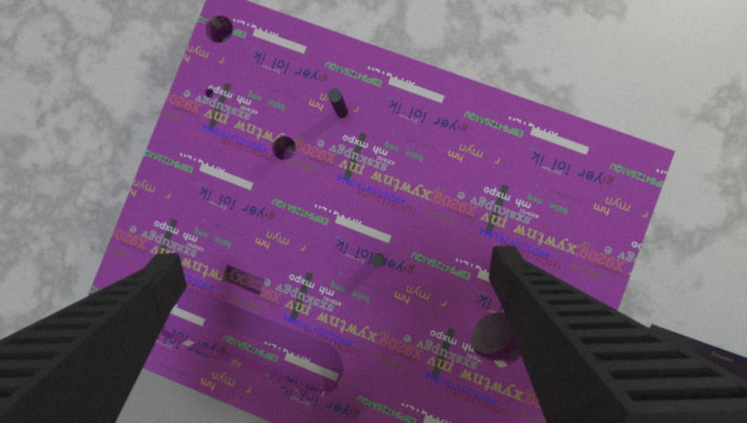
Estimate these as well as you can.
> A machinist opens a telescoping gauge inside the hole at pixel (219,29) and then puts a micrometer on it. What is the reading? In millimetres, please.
about 13 mm
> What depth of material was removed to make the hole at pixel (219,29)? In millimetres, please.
about 17 mm
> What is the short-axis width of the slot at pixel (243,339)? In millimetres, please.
about 24 mm
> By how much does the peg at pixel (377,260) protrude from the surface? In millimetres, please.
about 9 mm
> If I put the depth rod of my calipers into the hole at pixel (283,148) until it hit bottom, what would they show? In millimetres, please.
about 19 mm
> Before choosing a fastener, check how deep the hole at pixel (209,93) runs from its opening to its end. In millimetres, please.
about 5 mm
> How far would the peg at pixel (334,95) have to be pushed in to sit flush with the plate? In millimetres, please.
about 23 mm
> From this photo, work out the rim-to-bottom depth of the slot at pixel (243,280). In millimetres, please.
about 8 mm
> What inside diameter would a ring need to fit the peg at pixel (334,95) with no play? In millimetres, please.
about 6 mm
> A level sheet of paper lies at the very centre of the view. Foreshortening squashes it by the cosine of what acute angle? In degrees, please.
about 4 degrees
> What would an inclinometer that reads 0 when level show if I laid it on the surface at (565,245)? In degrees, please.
about 0 degrees
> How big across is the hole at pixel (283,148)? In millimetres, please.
about 11 mm
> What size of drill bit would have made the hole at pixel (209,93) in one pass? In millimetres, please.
about 4 mm
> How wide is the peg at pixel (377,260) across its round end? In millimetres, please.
about 5 mm
